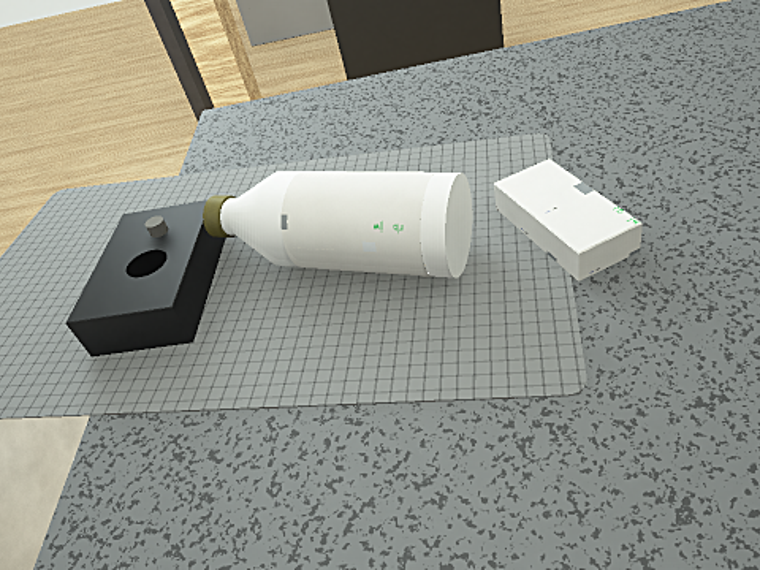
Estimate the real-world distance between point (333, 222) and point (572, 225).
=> about 6 inches
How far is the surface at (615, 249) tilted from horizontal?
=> about 90°
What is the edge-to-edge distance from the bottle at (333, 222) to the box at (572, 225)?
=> about 1 inch
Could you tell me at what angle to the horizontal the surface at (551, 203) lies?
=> about 0°
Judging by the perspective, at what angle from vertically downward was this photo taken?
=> about 49°
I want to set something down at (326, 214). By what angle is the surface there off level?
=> about 44°
